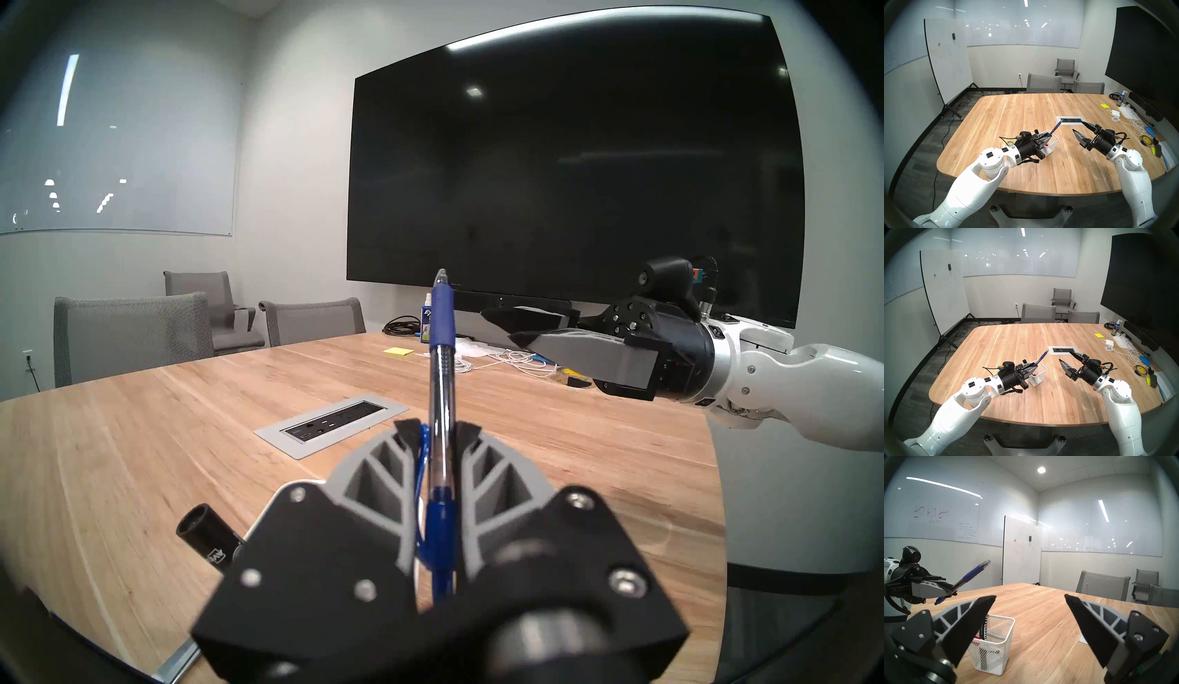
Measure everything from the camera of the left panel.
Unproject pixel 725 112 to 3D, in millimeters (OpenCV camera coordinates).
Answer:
(790, -634, 723)

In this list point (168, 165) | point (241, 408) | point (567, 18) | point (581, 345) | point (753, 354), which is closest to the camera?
point (581, 345)

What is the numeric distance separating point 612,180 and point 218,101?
2.70 metres

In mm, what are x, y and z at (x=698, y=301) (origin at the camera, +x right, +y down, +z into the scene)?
(224, -34, 266)

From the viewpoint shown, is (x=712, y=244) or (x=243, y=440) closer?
(x=243, y=440)

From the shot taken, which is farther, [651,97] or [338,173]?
[338,173]

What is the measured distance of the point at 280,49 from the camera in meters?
1.87

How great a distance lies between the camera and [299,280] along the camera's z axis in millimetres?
1979

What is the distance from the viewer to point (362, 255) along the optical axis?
150.3 centimetres

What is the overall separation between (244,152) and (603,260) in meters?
2.50

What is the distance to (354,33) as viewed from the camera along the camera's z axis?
1509 mm

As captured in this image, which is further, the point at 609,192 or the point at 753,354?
the point at 609,192

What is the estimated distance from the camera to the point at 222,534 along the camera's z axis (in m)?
0.13

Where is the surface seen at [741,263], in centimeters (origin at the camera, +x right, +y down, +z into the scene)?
(80.9, -20.3, 77.8)

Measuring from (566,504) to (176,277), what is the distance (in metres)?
2.65

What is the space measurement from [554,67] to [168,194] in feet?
7.86

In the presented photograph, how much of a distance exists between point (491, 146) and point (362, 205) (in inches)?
25.02

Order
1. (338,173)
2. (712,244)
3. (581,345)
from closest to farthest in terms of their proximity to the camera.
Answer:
(581,345), (712,244), (338,173)

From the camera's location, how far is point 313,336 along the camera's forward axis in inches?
48.27

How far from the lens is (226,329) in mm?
2292

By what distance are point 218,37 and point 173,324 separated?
100.17 inches

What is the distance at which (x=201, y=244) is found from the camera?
2.19 meters

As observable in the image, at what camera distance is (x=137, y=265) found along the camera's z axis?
1.86 metres
